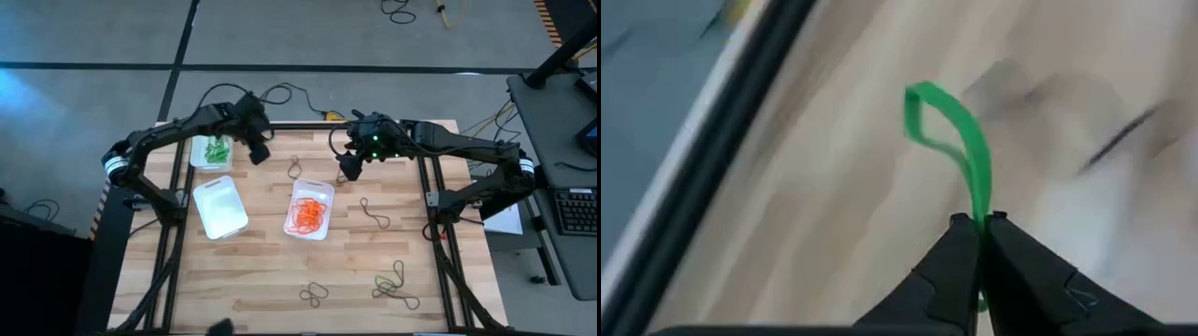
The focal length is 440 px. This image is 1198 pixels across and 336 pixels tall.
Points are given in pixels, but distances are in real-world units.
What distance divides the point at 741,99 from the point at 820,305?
13.3cm

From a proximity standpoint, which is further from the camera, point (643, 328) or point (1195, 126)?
point (643, 328)

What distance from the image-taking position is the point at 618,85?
126.6 centimetres

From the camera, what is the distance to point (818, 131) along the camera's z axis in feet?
0.930

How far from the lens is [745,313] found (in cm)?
27.1

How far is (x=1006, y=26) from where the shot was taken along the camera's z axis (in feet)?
0.917

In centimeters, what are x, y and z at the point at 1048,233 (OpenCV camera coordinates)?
(8.9, 3.9, 25.6)

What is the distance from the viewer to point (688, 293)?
27.7cm

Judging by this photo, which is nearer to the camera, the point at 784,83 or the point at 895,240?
the point at 895,240

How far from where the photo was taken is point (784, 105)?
289mm

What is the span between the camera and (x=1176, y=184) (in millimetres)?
250

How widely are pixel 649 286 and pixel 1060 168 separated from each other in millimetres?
253

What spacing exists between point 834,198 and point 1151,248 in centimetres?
19.3

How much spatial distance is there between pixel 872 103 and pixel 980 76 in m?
0.071

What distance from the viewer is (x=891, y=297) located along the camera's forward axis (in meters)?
0.067

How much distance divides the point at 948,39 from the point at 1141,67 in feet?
0.412

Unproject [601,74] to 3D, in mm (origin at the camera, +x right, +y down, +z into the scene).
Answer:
(-817, -257, 1278)

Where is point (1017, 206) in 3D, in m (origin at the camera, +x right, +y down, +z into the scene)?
(0.072, 0.023, 0.261)

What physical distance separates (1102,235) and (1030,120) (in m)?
0.082

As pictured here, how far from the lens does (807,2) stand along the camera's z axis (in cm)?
28.7
